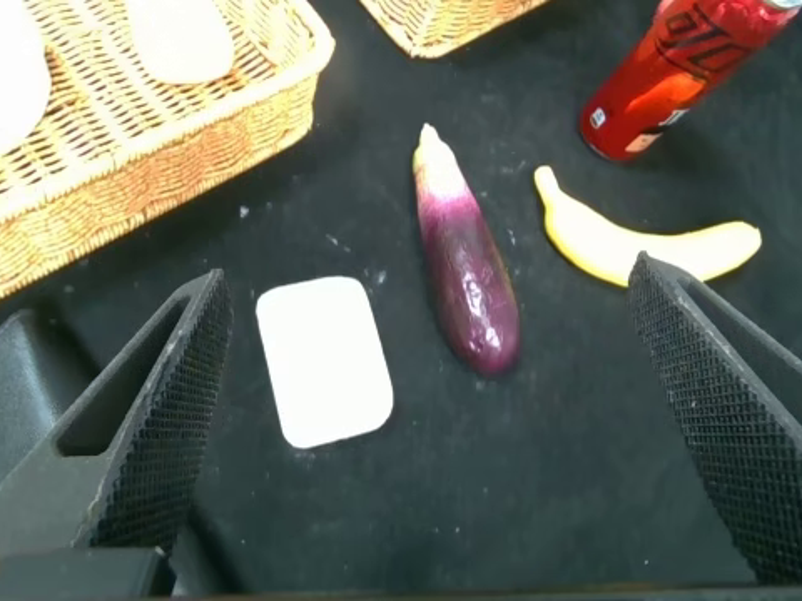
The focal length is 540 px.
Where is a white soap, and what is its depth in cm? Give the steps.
Location: (324, 361)
Opposite edges: (305, 281), (344, 438)
Size in pixels = sqrt((344 - 305)^2 + (438 - 281)^2) = 162 px
Actual size ≈ 8.6 cm
Depth = focal length * actual size / size in pixels = 540 * 8.6 / 162 = 28.7 cm
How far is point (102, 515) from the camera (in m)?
0.07
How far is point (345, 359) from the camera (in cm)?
28.4
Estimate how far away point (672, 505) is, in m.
0.33
